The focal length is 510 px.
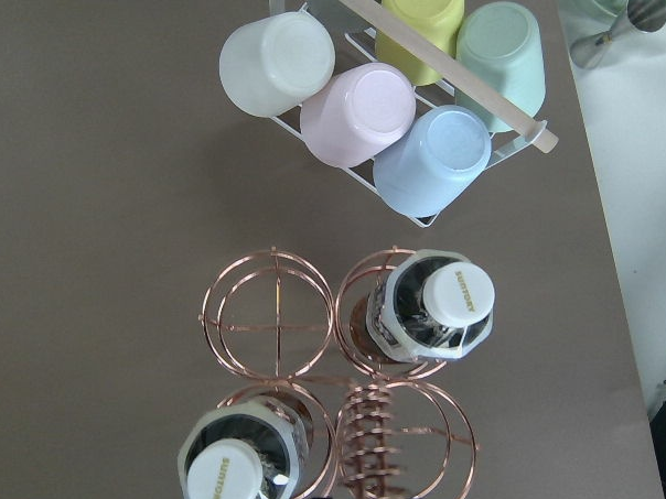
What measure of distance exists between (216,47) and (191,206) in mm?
162

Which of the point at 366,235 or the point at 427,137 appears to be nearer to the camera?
the point at 427,137

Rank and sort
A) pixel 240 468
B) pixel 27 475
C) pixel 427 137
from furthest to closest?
pixel 27 475 > pixel 427 137 > pixel 240 468

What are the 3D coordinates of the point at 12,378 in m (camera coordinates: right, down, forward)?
(-0.310, 0.125, 0.494)

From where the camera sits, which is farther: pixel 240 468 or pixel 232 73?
pixel 232 73

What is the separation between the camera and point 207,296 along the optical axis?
1.663 feet

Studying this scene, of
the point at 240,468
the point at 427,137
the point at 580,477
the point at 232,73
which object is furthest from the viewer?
the point at 580,477

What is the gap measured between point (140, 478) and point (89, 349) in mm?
136

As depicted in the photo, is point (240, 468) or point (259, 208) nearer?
point (240, 468)

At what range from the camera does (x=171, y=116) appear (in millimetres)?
510

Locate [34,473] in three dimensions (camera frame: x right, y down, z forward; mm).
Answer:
(-289, 217, 493)

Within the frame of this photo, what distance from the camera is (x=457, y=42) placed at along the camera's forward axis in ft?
1.228

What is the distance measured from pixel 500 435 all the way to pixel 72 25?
23.48 inches

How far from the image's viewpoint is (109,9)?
508 millimetres

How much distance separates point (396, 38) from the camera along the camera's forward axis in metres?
0.358

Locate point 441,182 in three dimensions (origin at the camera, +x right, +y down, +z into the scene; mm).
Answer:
(79, -49, 375)

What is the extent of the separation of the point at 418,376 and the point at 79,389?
13.14 inches

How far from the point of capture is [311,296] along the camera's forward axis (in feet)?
1.696

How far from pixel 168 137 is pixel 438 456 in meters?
0.422

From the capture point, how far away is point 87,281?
1.644 feet

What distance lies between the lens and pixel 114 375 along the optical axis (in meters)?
0.501

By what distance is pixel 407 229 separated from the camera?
525 mm

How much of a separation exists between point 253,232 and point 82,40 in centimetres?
25.5
